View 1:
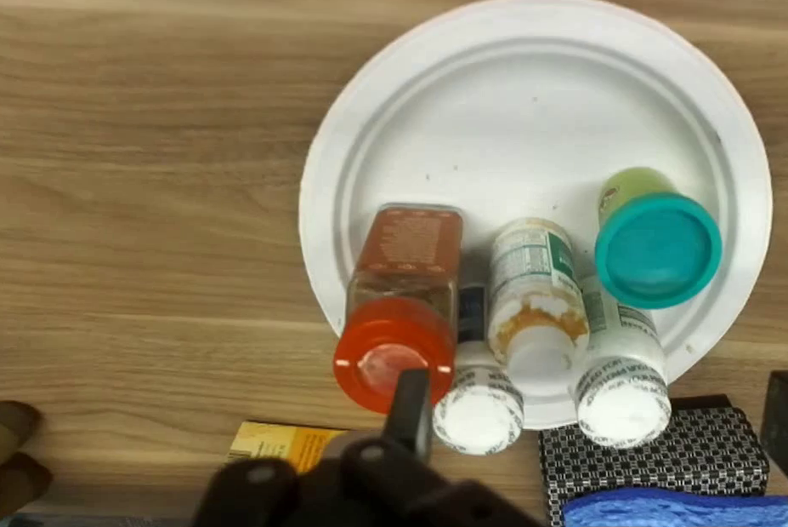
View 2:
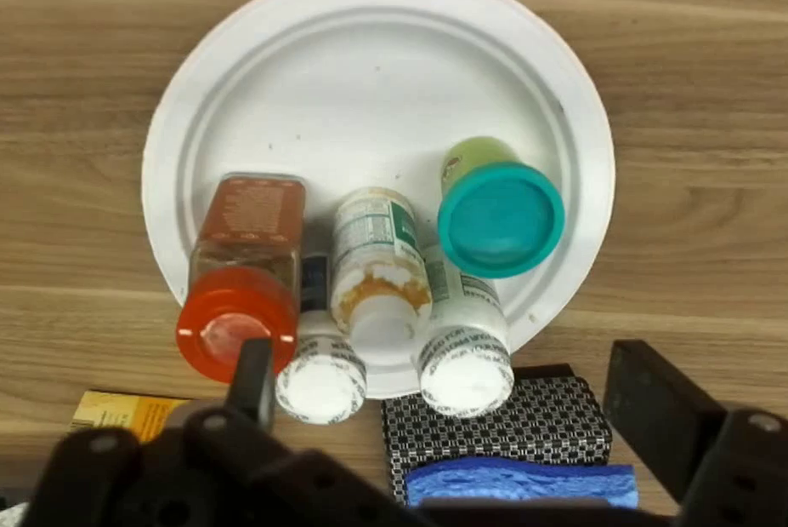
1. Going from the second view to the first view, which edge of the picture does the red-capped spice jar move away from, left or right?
left
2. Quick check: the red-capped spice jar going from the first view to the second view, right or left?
left
